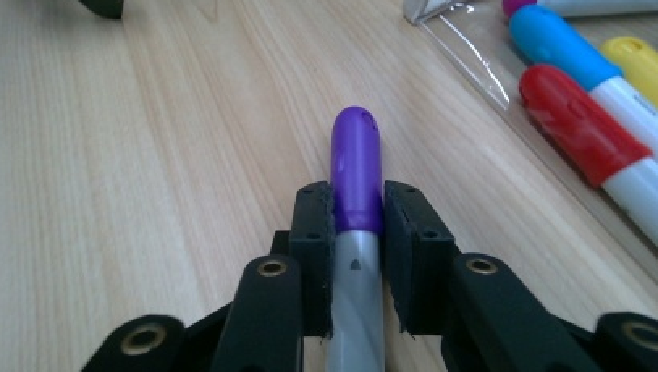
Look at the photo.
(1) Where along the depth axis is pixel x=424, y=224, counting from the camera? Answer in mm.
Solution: That's 73 millimeters.
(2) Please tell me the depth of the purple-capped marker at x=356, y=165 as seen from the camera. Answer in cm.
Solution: The camera is 9.5 centimeters from the purple-capped marker at x=356, y=165.
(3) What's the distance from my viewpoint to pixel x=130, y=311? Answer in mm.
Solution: Maybe 105 millimeters.
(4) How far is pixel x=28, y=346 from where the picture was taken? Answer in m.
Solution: It's about 0.101 meters away.
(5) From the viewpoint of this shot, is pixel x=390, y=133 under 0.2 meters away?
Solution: yes
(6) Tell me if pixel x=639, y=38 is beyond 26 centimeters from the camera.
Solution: no
